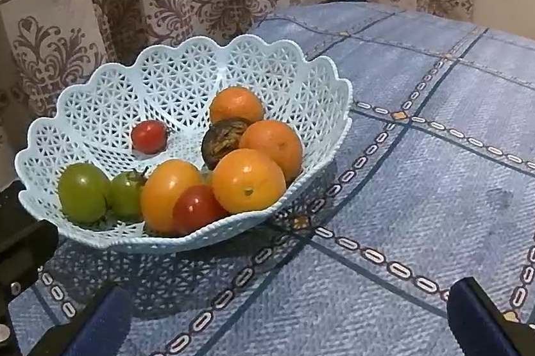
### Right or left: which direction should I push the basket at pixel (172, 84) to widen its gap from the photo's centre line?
left

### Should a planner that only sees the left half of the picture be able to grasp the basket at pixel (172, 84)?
yes

